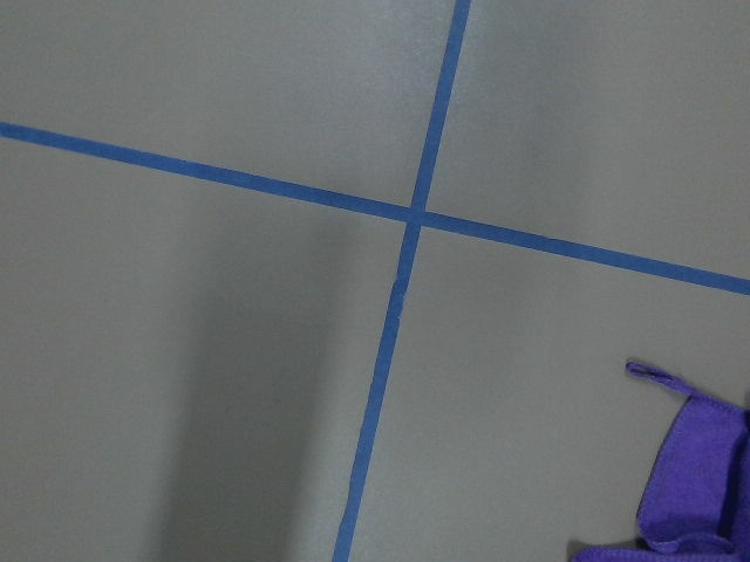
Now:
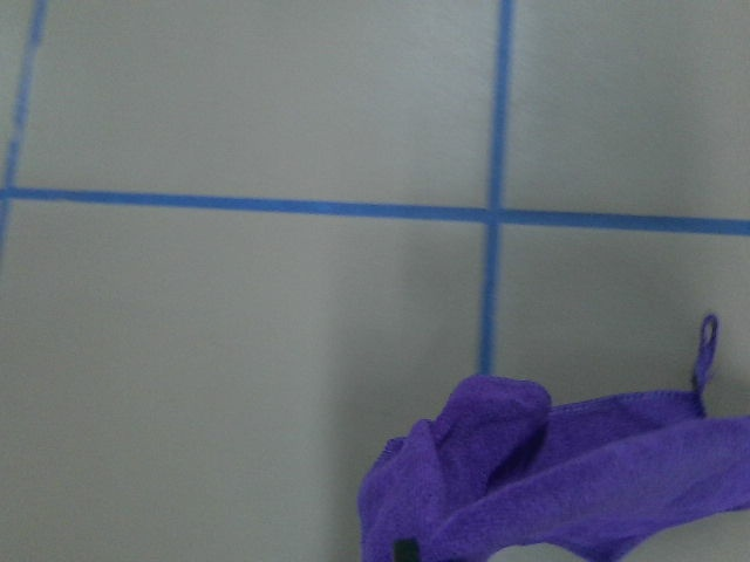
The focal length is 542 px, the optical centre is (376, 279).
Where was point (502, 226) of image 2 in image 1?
[423, 229]
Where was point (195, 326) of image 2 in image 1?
[80, 283]
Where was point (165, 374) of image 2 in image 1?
[40, 332]
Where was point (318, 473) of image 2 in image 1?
[202, 453]
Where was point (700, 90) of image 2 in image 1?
[625, 128]
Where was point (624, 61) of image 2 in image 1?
[563, 84]
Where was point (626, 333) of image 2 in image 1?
[521, 349]
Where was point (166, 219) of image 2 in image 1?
[58, 159]
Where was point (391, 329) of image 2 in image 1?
[298, 316]
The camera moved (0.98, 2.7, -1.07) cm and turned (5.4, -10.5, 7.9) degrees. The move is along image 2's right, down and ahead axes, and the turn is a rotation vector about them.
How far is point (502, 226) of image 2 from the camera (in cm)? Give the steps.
Match in image 1: (423, 229)
Lens distortion: small
With the camera's turn undone = (423, 229) rotated by (-5.4, 10.5, -7.9) degrees = (521, 266)
Disparity in y = 266 - 226 = 40 px
Pixels from centre = 266 - 279 = -13 px
Depth = (focal length · move down - pixels from centre · move ahead) / disparity = (542 · 2.7 - (-13) · (-1.07)) / 40 = (1463.4 - 13.91) / 40 = 1449.49 / 40 = 36.2 cm
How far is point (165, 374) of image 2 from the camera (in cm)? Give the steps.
Match in image 1: (40, 332)
Lens distortion: small
With the camera's turn undone = (40, 332) rotated by (-5.4, 10.5, -7.9) degrees = (173, 413)
Disparity in y = 413 - 374 = 39 px
Pixels from centre = 413 - 279 = 134 px
Depth = (focal length · move down - pixels from centre · move ahead) / disparity = (542 · 2.7 - 134 · (-1.07)) / 39 = (1463.4 - (-143.38)) / 39 = 1606.78 / 39 = 41.2 cm
